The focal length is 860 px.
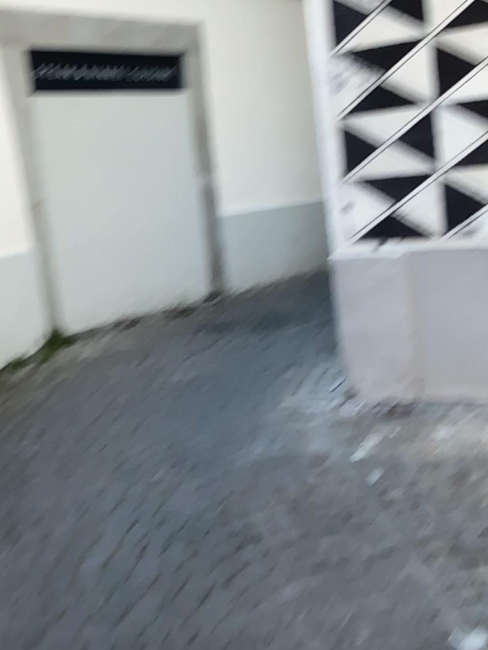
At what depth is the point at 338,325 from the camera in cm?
388

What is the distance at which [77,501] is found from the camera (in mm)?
2964

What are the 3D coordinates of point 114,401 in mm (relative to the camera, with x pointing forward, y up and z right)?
(3991, -351, -597)

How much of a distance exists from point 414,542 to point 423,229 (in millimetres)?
1429

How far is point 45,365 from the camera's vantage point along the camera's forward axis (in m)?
4.68

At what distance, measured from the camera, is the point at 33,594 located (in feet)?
7.96

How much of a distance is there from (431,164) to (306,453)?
126 cm

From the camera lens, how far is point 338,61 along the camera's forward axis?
3553mm

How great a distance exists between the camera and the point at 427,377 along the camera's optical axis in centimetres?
368

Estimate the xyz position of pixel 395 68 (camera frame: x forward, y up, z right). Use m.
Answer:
(3.43, 1.04, 0.61)

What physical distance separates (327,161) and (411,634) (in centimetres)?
210

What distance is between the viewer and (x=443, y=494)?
284 centimetres

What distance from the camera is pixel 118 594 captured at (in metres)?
2.40

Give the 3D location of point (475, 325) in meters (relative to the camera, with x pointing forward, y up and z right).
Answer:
(3.53, 0.00, 0.94)

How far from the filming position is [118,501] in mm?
2948
